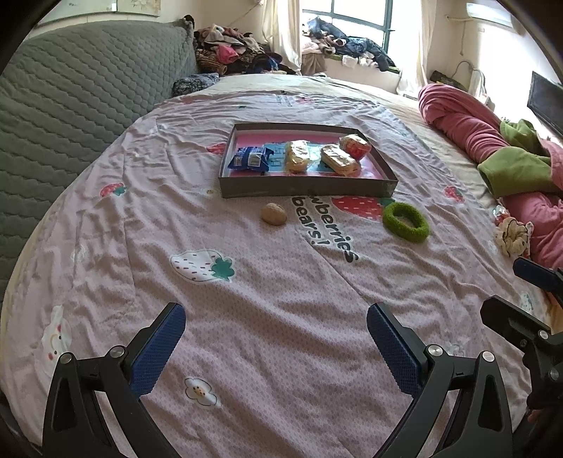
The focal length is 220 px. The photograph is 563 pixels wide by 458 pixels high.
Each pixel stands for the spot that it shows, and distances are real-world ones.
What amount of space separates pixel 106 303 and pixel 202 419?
6.90 inches

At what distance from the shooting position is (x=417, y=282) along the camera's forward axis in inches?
9.01

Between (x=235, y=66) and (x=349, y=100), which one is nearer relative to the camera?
(x=349, y=100)

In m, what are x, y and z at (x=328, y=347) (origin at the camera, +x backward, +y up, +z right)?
(-0.182, -0.099, 0.047)

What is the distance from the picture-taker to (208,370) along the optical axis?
164 mm

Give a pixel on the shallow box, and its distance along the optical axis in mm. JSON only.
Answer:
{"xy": [306, 186], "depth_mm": 336}

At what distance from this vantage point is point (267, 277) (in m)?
0.239

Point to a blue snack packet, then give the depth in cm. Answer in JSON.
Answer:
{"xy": [251, 159], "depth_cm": 35.8}

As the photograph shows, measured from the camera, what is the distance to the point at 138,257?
0.791 ft

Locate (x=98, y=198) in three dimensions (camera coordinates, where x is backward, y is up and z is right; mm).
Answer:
(-315, 86, -355)

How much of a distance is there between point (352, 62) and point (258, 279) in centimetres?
301.8

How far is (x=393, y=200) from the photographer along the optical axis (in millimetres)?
344

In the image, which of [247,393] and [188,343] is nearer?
[247,393]

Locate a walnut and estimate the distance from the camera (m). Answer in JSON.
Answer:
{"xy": [274, 213], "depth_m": 0.293}

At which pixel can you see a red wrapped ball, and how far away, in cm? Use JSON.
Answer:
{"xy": [355, 145], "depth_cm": 37.7}

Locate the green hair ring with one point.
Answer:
[405,221]

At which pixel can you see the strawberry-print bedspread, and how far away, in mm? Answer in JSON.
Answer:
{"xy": [246, 282], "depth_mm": 235}

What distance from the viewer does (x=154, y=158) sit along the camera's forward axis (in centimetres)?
41.6

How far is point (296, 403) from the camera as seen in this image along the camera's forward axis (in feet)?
0.481

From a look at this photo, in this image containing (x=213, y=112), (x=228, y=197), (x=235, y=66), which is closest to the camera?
(x=228, y=197)

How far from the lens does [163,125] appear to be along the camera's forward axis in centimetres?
53.8

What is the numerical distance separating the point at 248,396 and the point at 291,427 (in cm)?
4.7

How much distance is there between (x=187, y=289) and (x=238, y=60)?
1895 mm
